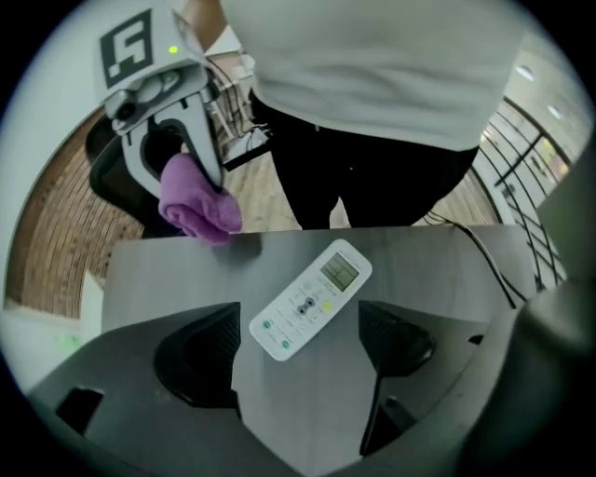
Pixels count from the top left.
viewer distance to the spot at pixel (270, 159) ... 136.5 cm
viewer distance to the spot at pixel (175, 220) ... 9.9 cm
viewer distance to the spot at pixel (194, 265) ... 18.3 cm
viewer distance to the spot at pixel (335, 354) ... 11.8 cm
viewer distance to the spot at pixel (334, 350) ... 11.9 cm
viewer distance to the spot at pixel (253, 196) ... 117.9 cm
